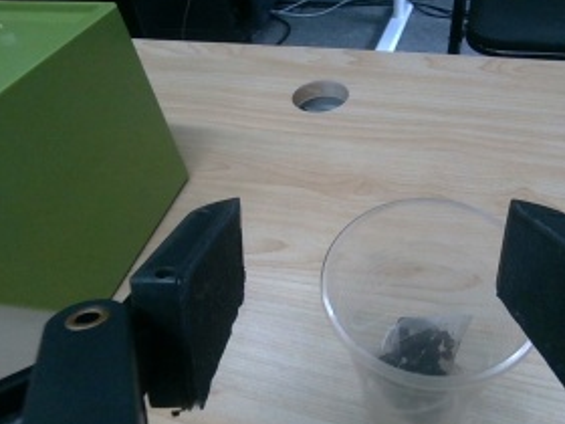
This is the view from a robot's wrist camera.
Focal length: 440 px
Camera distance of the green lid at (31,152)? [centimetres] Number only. 20.7
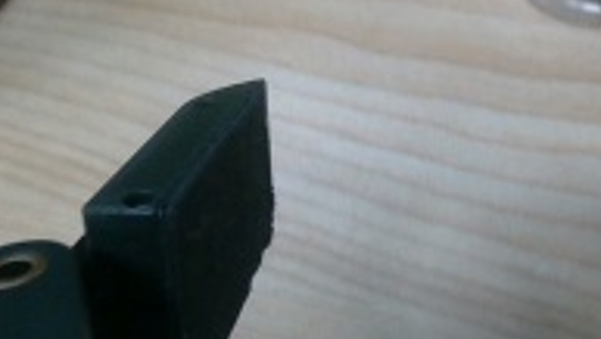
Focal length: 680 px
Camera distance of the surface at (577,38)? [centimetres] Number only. 16.8
